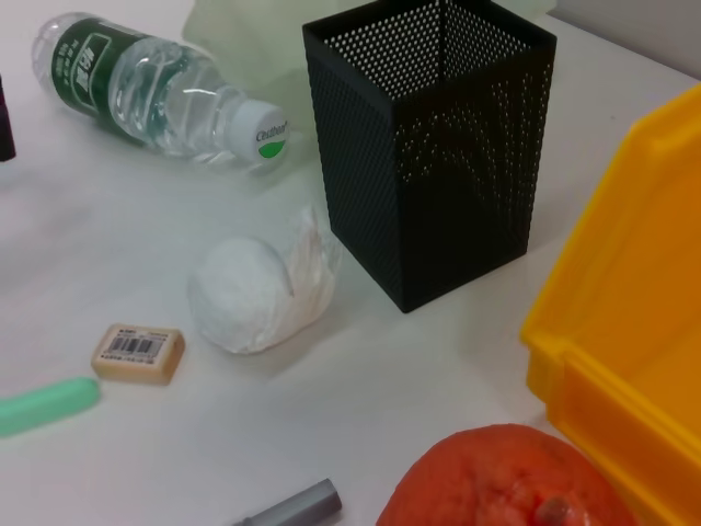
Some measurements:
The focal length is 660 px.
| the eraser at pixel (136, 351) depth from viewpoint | 11.1 inches |
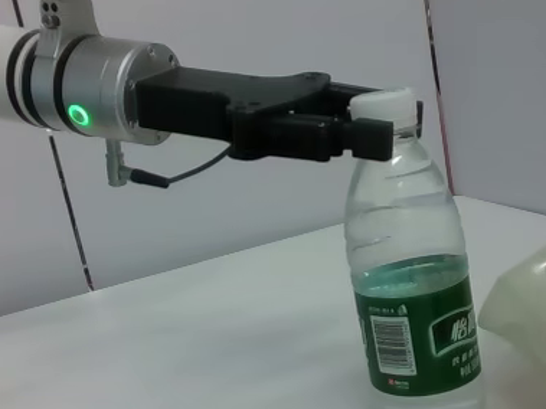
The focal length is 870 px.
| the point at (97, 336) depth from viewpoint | 28.1 inches |
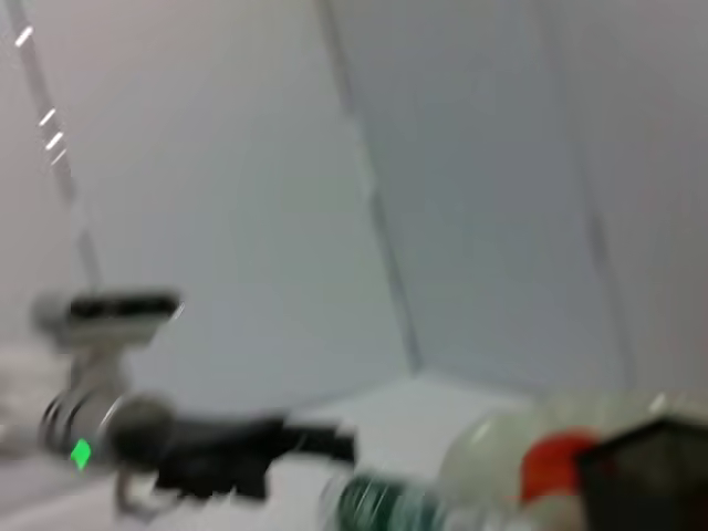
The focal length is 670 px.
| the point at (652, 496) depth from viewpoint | 11.9 inches |
